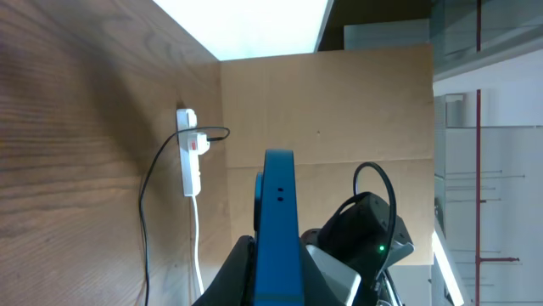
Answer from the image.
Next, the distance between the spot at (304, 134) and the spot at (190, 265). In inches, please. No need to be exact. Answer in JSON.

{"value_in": 23}

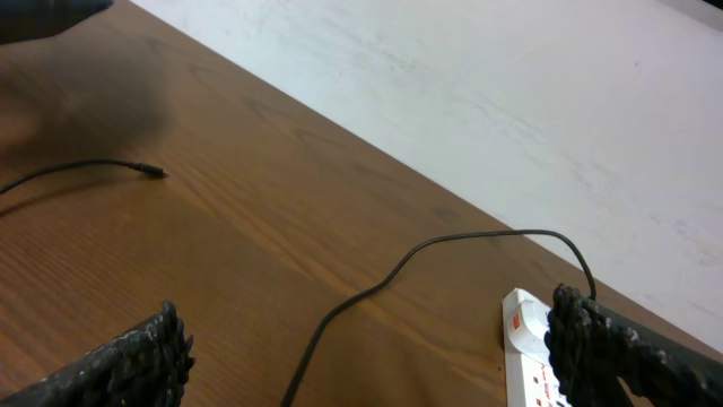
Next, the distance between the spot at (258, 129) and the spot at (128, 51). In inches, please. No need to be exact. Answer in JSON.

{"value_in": 9}

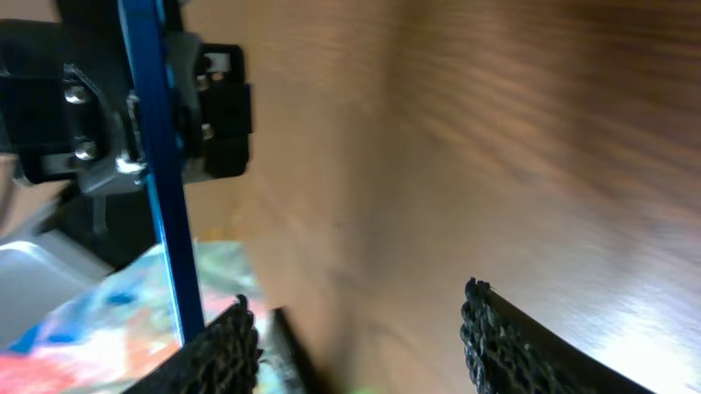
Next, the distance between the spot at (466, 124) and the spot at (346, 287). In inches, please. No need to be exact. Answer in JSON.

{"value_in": 10}

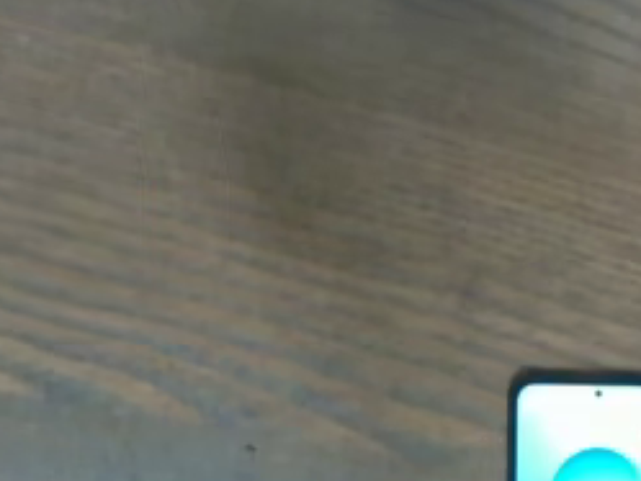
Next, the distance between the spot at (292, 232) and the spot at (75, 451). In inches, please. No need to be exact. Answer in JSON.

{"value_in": 5}

